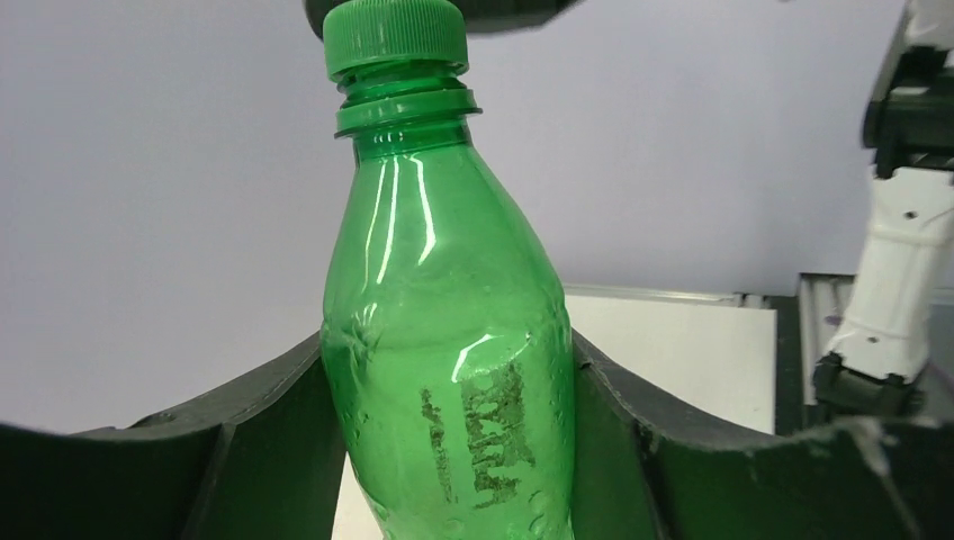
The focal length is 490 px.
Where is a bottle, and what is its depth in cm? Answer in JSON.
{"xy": [448, 357], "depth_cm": 9.1}
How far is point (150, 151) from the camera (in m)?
0.61
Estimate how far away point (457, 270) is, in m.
0.09
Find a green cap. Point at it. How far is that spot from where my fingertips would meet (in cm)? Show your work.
Where the fingertips would meet: at (457, 331), depth ≈ 14.9 cm
Green cap: at (379, 30), depth ≈ 8.8 cm
Ahead = object depth - fingertip depth = 8.8 - 14.9 = -6.1 cm
Right of the fingertips ≈ -1.2 cm
Down from the fingertips ≈ -6.1 cm
Distance = sqrt(ahead^2 + right^2 + down^2) = sqrt((-6.1)^2 + (-1.2)^2 + (-6.1)^2) = 8.7 cm
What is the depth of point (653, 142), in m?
0.74
